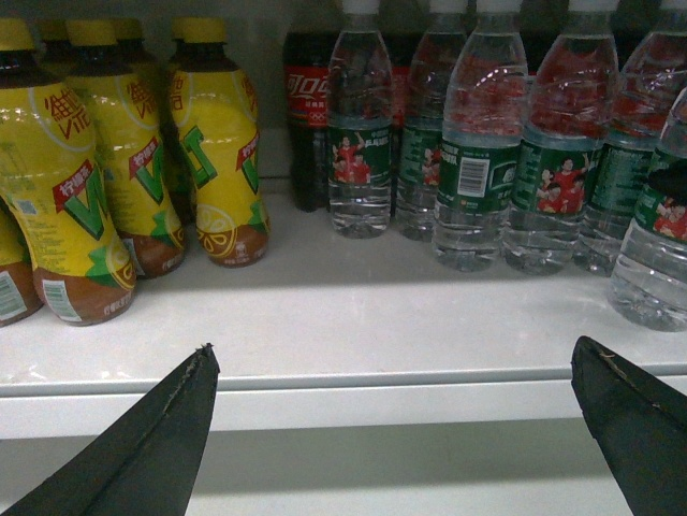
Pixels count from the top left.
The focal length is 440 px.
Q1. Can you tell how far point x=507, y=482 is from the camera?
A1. Roughly 465mm from the viewpoint.

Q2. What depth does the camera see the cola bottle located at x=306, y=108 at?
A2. Maybe 435mm.

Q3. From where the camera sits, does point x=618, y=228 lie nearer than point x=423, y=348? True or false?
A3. false

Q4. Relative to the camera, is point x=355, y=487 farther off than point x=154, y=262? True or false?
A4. true

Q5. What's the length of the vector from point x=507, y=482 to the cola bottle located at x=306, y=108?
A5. approx 450mm

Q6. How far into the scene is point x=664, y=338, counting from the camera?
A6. Estimated at 315mm.

